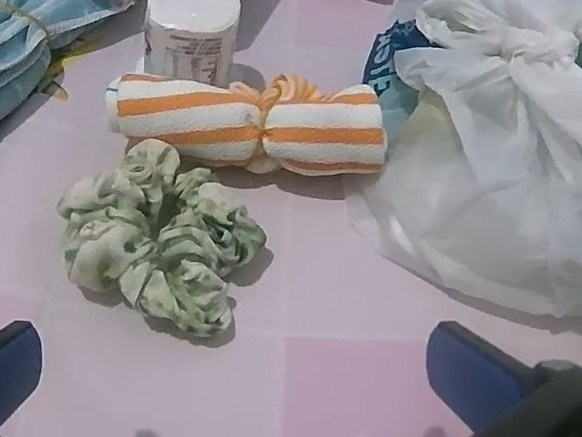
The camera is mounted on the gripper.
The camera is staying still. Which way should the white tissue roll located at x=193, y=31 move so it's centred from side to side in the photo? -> right
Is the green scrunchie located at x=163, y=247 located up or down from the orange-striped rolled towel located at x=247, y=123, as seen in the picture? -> down
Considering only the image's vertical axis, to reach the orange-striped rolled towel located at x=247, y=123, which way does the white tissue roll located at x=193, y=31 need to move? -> down
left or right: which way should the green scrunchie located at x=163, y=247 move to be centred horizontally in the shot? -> right
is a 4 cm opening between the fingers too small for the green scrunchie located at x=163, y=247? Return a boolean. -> true
